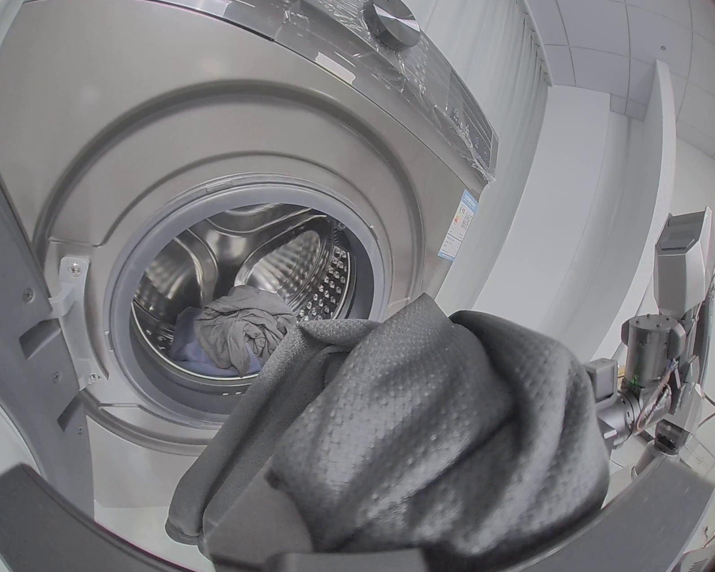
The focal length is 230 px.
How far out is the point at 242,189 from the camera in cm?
15.4

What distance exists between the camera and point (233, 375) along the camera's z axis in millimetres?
337

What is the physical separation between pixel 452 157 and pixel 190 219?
303 millimetres

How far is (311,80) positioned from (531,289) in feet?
8.522

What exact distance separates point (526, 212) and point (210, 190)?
272.7cm

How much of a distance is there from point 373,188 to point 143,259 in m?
0.220

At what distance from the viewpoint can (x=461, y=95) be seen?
0.774ft

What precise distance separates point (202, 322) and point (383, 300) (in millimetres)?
307

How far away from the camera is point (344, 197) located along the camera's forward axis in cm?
21.6

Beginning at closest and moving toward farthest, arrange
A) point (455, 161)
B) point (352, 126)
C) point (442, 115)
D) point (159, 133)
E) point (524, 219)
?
point (159, 133) < point (352, 126) < point (442, 115) < point (455, 161) < point (524, 219)

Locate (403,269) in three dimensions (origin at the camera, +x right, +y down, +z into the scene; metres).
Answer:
(0.066, -0.023, 0.332)

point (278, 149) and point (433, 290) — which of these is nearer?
point (278, 149)

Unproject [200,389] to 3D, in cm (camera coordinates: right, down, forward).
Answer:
(-22.1, 15.1, 27.3)

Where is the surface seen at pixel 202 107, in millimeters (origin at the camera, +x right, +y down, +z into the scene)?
(-102, -121, 110)

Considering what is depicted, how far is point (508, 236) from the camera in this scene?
2.172 metres

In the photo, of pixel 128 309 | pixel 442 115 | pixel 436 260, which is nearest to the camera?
pixel 128 309

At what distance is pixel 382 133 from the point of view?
199mm

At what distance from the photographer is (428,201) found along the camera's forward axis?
28.6 centimetres

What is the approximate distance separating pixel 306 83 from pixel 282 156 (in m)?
0.061

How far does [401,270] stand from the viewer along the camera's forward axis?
331mm

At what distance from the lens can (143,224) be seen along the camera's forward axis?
122 millimetres

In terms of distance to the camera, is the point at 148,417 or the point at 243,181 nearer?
the point at 243,181

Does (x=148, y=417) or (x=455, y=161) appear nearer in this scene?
(x=148, y=417)
